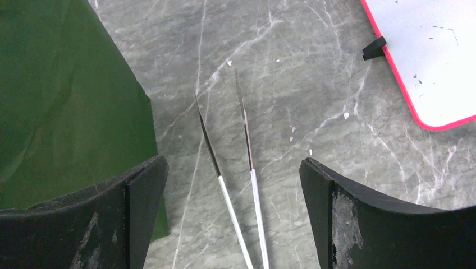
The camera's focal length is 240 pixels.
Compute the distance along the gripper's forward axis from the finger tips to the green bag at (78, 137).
2.4 cm
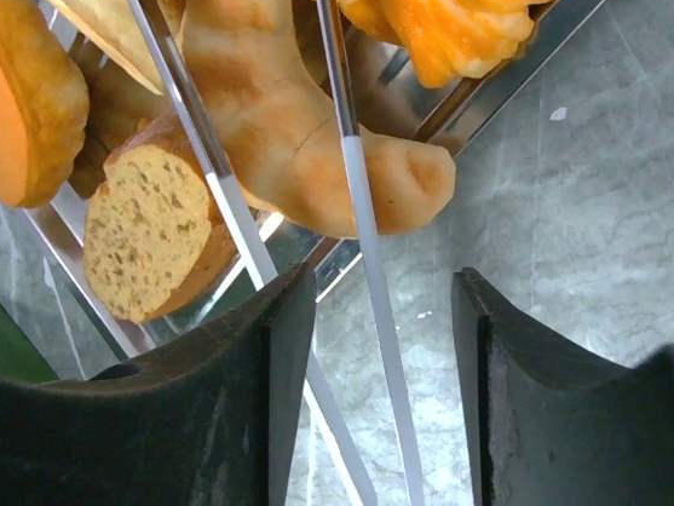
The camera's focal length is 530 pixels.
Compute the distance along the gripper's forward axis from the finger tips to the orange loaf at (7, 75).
11.1 cm
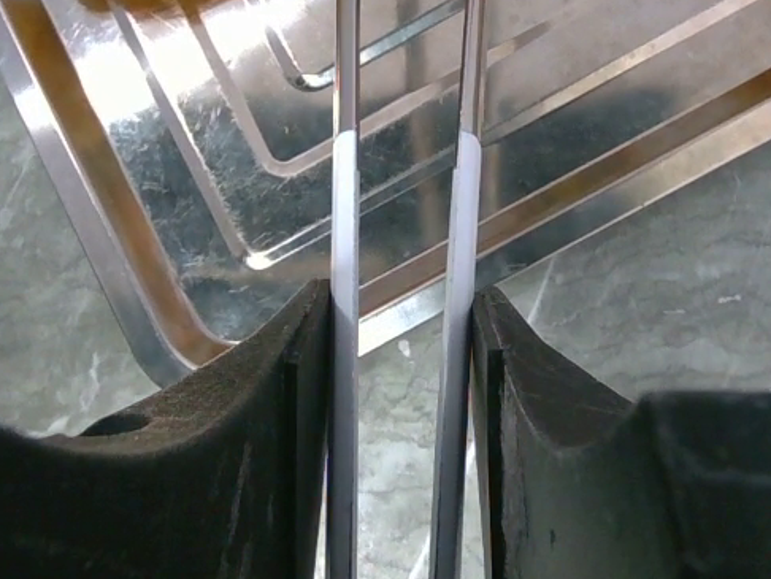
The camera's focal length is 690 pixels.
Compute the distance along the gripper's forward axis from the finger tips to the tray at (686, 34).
10.4 cm
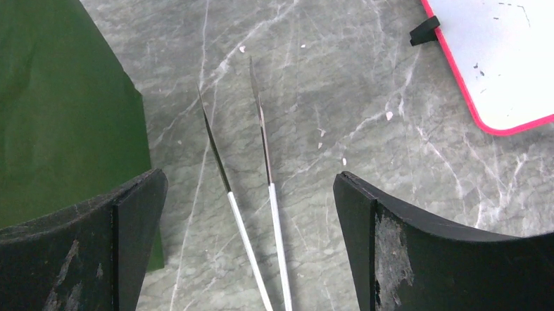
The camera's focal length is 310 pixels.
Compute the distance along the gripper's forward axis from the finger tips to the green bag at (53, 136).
3.5 cm
